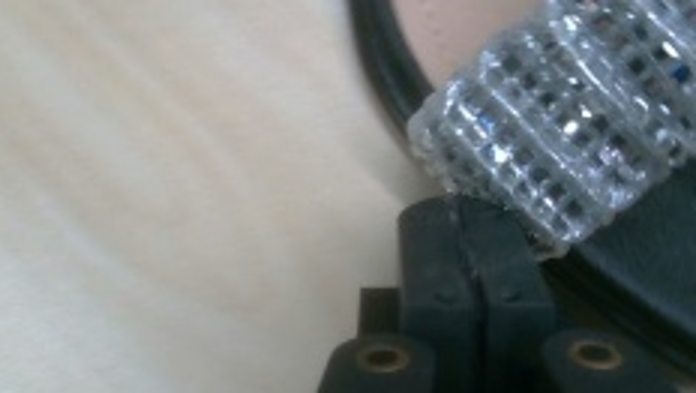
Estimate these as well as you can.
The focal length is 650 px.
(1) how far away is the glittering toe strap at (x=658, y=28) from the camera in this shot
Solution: around 9 centimetres
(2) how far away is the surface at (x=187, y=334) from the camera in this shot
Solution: around 12 centimetres
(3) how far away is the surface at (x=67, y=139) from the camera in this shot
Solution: around 13 centimetres
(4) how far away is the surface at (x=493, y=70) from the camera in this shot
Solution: around 9 centimetres
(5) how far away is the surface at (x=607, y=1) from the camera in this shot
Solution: around 9 centimetres
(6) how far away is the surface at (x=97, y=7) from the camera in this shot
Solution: around 13 centimetres
